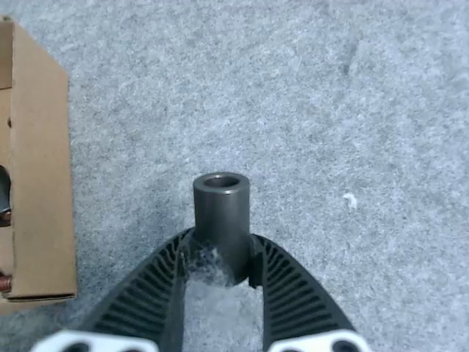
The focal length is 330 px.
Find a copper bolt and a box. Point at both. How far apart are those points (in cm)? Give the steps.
Copper bolt: at (4, 281), depth ≈ 17.5 cm
Box: at (38, 241), depth ≈ 16.0 cm
Gap in the image plane ≈ 3.7 cm
Depth gap = 17.5 − 16.0 = 1.5 cm
Distance = √(gap in the image plane² + depth gap²) = √(3.7² + 1.5²) = 4.0 cm
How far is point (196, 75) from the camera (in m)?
0.214
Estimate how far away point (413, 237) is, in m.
0.170
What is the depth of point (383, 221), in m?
0.174
